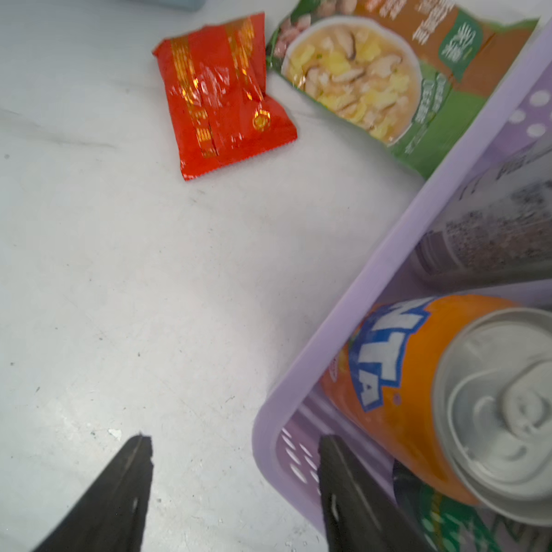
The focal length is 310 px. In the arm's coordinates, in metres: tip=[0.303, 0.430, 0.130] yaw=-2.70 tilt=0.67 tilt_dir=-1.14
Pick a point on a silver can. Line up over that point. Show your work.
Silver can: pixel (530, 399)
Going straight down, the gripper lands at: (236, 396)
Gap right in the picture ≈ 0.081 m
Gap up in the picture ≈ 0.017 m
Picture right, in the arm's axes = (cos(yaw), sin(yaw)) = (cos(-2.70), sin(-2.70)) = (-0.904, -0.427)
Picture up, in the arm's axes = (-sin(yaw), cos(yaw)) = (0.427, -0.904)
Move = gap right × picture right + gap up × picture up = 0.081 × (-0.904, -0.427) + 0.017 × (0.427, -0.904) = (-0.066, -0.050) m
New position = tip + move = (0.303, 0.430) + (-0.066, -0.050) = (0.237, 0.380) m
Distance to move = √((-0.066)² + (-0.050)²) = 0.083 m
Lined up already (within 0.02 m)? 0.083 ≥ 0.02, so no
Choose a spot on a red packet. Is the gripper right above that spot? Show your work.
Red packet: pixel (230, 123)
Going straight down, the gripper lands at: (236, 396)
Gap right in the picture ≈ -0.005 m
Gap up in the picture ≈ 0.166 m
Picture right, in the arm's axes = (cos(yaw), sin(yaw)) = (cos(-2.70), sin(-2.70)) = (-0.904, -0.427)
Picture up, in the arm's axes = (-sin(yaw), cos(yaw)) = (0.427, -0.904)
Move = gap right × picture right + gap up × picture up = -0.005 × (-0.904, -0.427) + 0.166 × (0.427, -0.904) = (0.075, -0.148) m
New position = tip + move = (0.303, 0.430) + (0.075, -0.148) = (0.378, 0.282) m
Distance to move = √(0.075² + (-0.148)²) = 0.166 m
Lined up (within 0.02 m)? 0.166 ≥ 0.02, so no
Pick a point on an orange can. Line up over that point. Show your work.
Orange can: pixel (377, 382)
Going straight down, the gripper lands at: (236, 396)
Gap right in the picture ≈ 0.048 m
Gap up in the picture ≈ 0.019 m
Picture right, in the arm's axes = (cos(yaw), sin(yaw)) = (cos(-2.70), sin(-2.70)) = (-0.904, -0.427)
Picture up, in the arm's axes = (-sin(yaw), cos(yaw)) = (0.427, -0.904)
Move = gap right × picture right + gap up × picture up = 0.048 × (-0.904, -0.427) + 0.019 × (0.427, -0.904) = (-0.035, -0.038) m
New position = tip + move = (0.303, 0.430) + (-0.035, -0.038) = (0.268, 0.392) m
Distance to move = √((-0.035)² + (-0.038)²) = 0.052 m
Lined up already (within 0.02 m)? 0.052 ≥ 0.02, so no
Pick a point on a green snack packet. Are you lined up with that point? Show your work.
Green snack packet: pixel (405, 66)
Going straight down, the gripper lands at: (236, 396)
Gap right in the picture ≈ 0.110 m
Gap up in the picture ≈ 0.199 m
Picture right, in the arm's axes = (cos(yaw), sin(yaw)) = (cos(-2.70), sin(-2.70)) = (-0.904, -0.427)
Picture up, in the arm's axes = (-sin(yaw), cos(yaw)) = (0.427, -0.904)
Move = gap right × picture right + gap up × picture up = 0.110 × (-0.904, -0.427) + 0.199 × (0.427, -0.904) = (-0.014, -0.227) m
New position = tip + move = (0.303, 0.430) + (-0.014, -0.227) = (0.289, 0.203) m
Distance to move = √((-0.014)² + (-0.227)²) = 0.227 m
Lined up (within 0.02 m)? 0.227 ≥ 0.02, so no
